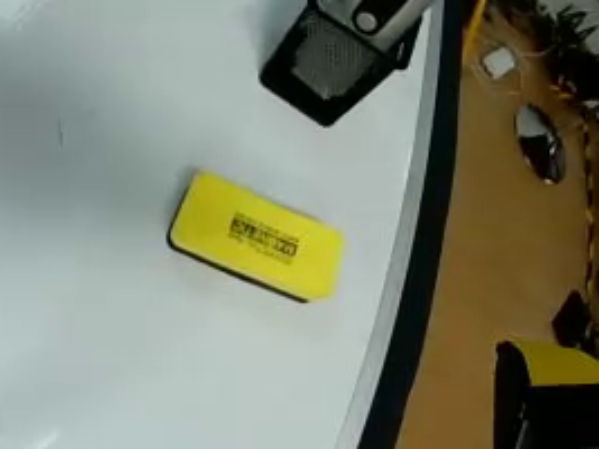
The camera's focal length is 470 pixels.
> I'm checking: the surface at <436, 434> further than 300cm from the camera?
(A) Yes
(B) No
B
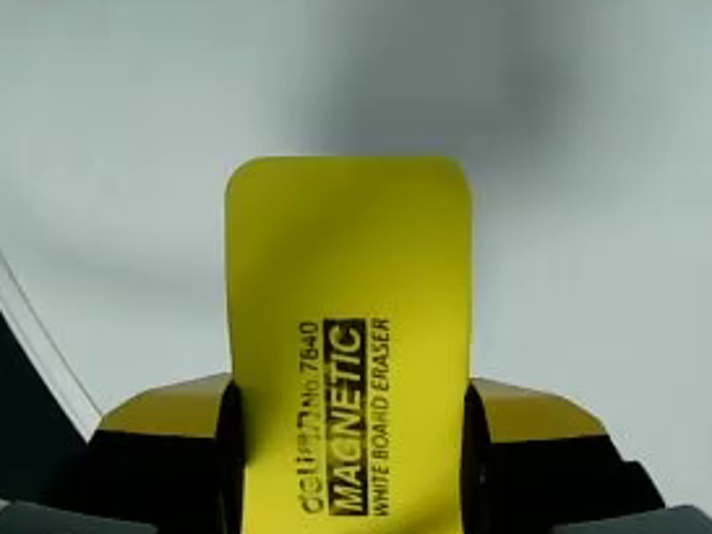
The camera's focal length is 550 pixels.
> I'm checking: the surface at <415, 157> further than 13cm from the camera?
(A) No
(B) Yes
A
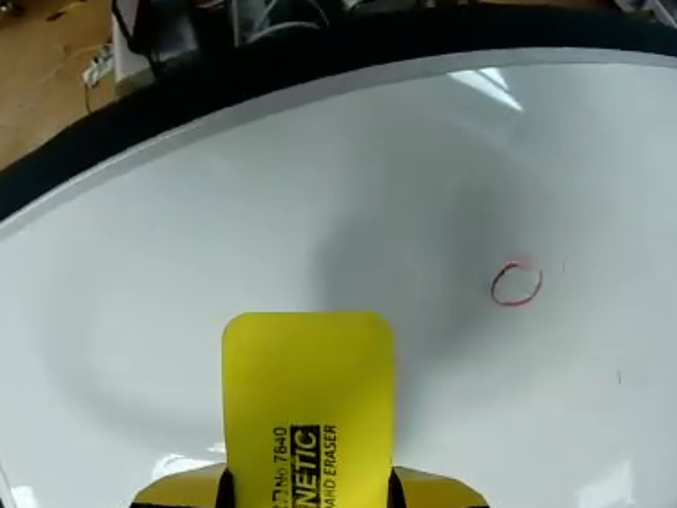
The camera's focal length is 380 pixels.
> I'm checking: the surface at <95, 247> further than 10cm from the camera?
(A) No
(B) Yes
B
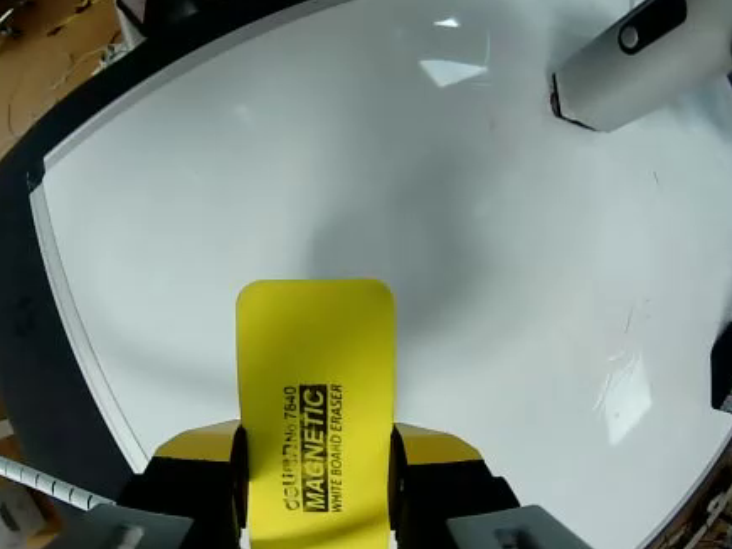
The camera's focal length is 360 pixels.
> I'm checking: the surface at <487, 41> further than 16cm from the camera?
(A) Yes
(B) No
A
